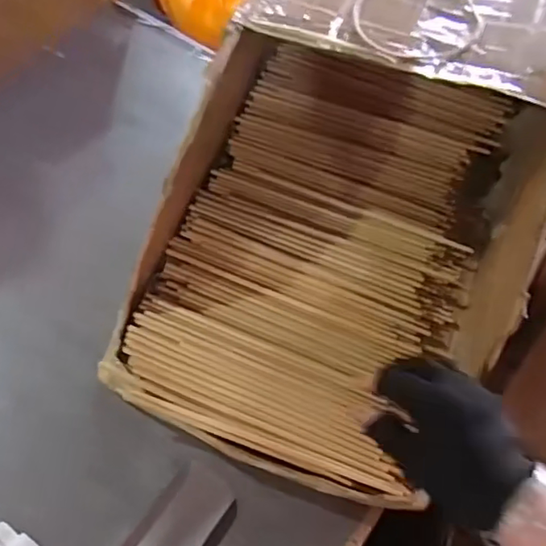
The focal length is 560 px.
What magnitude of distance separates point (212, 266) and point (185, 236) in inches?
1.63

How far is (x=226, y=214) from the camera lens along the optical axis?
1.899ft

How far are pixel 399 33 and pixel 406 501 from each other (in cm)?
38.7

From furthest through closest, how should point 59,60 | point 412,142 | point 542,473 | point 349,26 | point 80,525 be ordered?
point 59,60 > point 412,142 > point 349,26 > point 80,525 > point 542,473

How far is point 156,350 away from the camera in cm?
48.3

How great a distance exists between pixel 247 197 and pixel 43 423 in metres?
0.306

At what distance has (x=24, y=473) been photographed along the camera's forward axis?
1.524 ft

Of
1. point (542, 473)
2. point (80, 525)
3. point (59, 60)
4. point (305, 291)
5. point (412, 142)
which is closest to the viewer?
point (542, 473)

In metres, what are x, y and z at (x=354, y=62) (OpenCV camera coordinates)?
(0.086, -0.227, 0.645)

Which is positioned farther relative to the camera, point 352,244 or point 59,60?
point 59,60

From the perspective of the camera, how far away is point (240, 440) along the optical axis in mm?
470

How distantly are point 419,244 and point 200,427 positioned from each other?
29.3cm

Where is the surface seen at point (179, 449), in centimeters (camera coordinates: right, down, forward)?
(-8.7, 16.4, 49.5)

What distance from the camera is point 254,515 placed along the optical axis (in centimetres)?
46.3

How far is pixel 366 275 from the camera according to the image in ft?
1.853

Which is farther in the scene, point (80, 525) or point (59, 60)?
point (59, 60)

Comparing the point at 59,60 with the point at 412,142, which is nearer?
the point at 412,142

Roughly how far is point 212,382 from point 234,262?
0.136m

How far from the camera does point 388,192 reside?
632 mm

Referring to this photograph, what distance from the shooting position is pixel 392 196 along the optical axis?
24.80 inches

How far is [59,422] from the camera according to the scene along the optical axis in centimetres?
49.5

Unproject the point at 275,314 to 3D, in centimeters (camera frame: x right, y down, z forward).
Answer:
(0.1, 4.2, 53.9)

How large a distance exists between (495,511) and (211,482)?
0.231m
